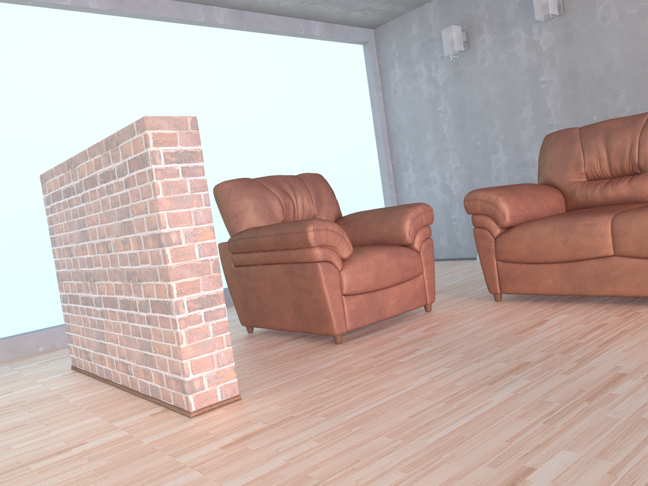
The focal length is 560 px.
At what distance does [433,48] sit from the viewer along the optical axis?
5351 mm

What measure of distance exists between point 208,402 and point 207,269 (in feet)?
1.56

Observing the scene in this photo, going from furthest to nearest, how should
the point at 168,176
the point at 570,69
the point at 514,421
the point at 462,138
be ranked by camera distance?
the point at 462,138 → the point at 570,69 → the point at 168,176 → the point at 514,421

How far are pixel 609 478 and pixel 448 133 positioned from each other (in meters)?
4.48

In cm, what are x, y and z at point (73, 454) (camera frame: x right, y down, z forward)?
(-80, 67, 178)

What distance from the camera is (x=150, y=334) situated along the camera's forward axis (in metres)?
2.14

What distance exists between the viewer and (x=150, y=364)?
2.19 meters

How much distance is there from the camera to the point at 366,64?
5902 millimetres

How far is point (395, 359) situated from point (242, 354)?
86 centimetres

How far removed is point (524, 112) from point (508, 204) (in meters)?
2.01

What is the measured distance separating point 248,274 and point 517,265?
1.48 m

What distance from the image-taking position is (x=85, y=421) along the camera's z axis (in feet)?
6.89

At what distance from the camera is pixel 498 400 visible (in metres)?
1.72

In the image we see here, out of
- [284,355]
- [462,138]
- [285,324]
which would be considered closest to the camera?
[284,355]

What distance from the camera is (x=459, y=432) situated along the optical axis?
1529mm

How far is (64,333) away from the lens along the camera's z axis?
3794 millimetres

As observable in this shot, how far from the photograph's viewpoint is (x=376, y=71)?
19.3 ft

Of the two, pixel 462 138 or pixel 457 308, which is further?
pixel 462 138

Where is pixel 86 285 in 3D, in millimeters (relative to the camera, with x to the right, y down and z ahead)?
(-1124, 202, 2654)

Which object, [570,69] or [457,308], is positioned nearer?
[457,308]

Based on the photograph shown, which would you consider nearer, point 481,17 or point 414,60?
point 481,17

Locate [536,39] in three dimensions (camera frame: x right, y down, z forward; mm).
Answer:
(1733, -1661, 4581)

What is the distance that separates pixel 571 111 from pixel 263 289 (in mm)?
2983
